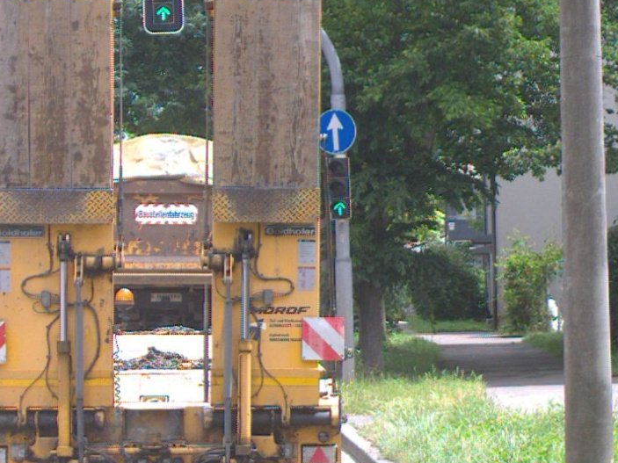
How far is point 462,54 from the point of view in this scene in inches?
1575

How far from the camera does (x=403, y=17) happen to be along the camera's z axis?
41.1 meters

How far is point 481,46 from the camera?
39.9 meters

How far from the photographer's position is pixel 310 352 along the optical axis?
19763mm

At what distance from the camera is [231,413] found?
65.0 ft

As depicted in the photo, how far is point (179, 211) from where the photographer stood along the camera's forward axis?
1214 inches

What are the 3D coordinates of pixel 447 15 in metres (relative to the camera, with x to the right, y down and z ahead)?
(1.88, -2.91, 40.98)

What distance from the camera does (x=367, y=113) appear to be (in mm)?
40183

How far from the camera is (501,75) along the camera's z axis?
131 feet

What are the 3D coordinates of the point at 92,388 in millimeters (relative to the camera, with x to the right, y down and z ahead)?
(-1418, 1026, 19736)

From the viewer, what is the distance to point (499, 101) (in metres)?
39.7
